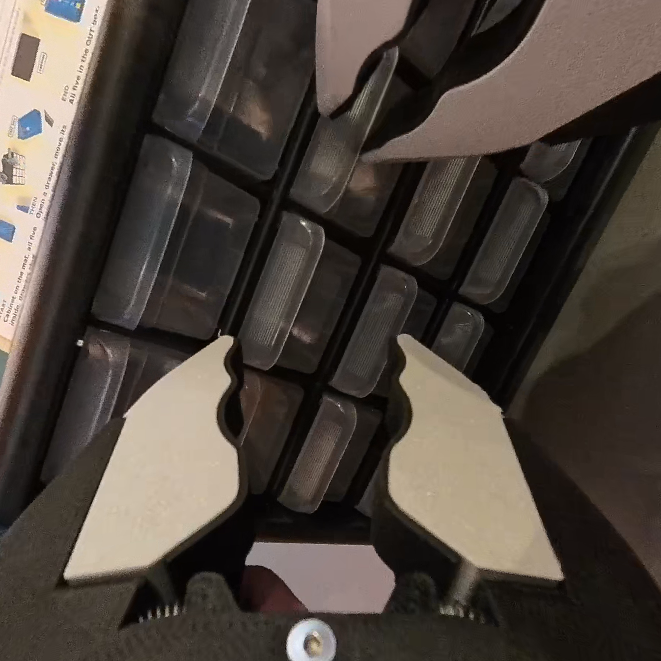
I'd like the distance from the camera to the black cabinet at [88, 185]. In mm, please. It's 104 millimetres away.
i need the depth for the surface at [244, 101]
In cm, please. I'd estimate 12.7 centimetres.
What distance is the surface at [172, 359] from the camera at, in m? Approximately 0.135 metres.
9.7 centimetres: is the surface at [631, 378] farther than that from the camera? yes
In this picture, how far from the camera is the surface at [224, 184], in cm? Roughly 13.1 centimetres.
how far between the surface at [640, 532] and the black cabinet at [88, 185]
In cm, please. I'd say 22.6 centimetres.
